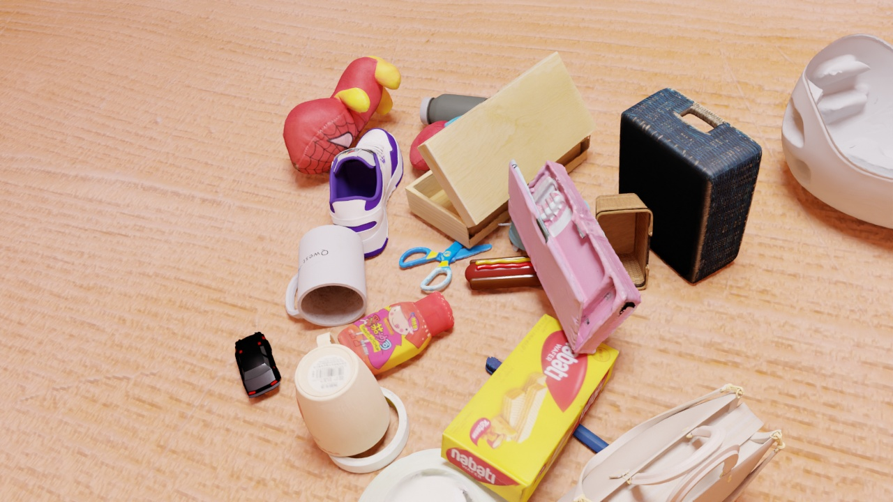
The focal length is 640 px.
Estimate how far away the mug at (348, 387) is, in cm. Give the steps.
Edges: (316, 337), (371, 448)
Actual size ~ 12.6 cm
Size in pixels = sqrt((371 - 316)**2 + (448 - 337)**2) = 124 px
Distance from the camera = focal length * actual size / size in pixels = 640 * 12.6 / 124 = 65.0 cm
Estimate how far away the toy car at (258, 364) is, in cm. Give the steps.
Edges: (246, 336), (266, 393)
Actual size ~ 7.1 cm
Size in pixels = sqrt((266 - 246)**2 + (393 - 336)**2) = 60 px
Distance from the camera = focal length * actual size / size in pixels = 640 * 7.1 / 60 = 75.7 cm
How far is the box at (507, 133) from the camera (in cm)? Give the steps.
Edges: (411, 213), (580, 95)
Actual size ~ 28.0 cm
Size in pixels = sqrt((580 - 411)**2 + (213 - 95)**2) = 206 px
Distance from the camera = focal length * actual size / size in pixels = 640 * 28.0 / 206 = 87.0 cm
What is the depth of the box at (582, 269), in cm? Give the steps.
Edges: (511, 161), (598, 347)
Actual size ~ 22.7 cm
Size in pixels = sqrt((598 - 511)**2 + (347 - 161)**2) = 205 px
Distance from the camera = focal length * actual size / size in pixels = 640 * 22.7 / 205 = 70.9 cm
